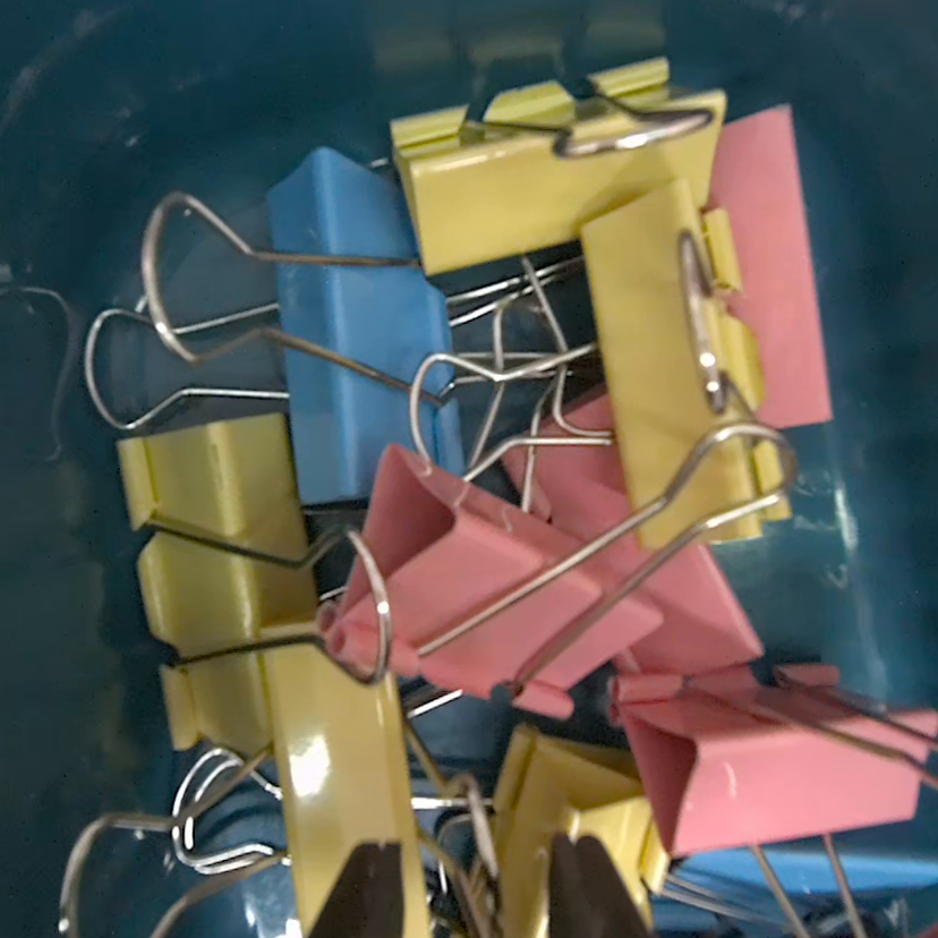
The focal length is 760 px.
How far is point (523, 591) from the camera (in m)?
0.10
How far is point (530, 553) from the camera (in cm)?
10.1
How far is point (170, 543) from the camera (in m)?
0.12
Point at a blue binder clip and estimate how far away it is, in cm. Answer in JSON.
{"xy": [369, 312], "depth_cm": 11.6}
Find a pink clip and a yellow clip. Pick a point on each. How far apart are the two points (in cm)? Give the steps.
Pink clip: pixel (755, 160), depth ≈ 12.0 cm
Yellow clip: pixel (505, 179), depth ≈ 11.2 cm
Gap in the image plane ≈ 4.0 cm
Depth gap = 12.0 - 11.2 = 0.8 cm
Total distance = sqrt(gap in the image plane^2 + depth gap^2) = sqrt(4.0^2 + 0.8^2) = 4.1 cm
